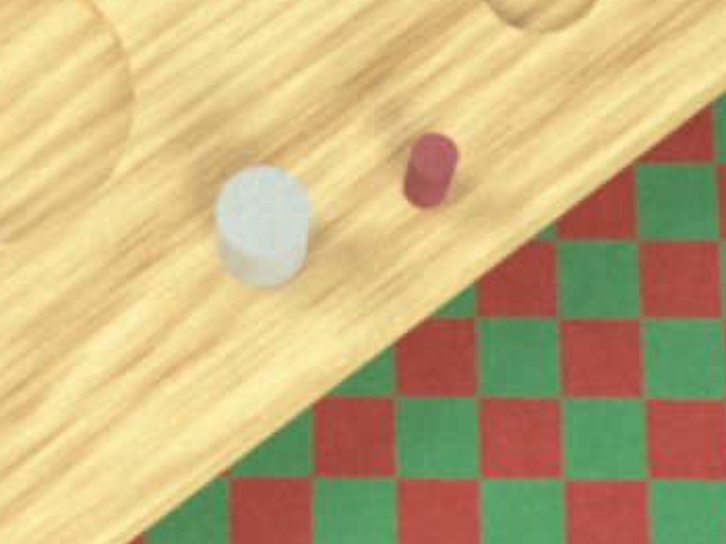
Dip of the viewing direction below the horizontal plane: 73°
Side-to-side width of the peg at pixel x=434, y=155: 0.3 inches
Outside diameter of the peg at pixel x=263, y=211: 0.6 inches
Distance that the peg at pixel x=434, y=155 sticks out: 0.6 inches
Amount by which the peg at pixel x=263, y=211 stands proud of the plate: 0.6 inches
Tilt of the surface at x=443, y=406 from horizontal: 0°
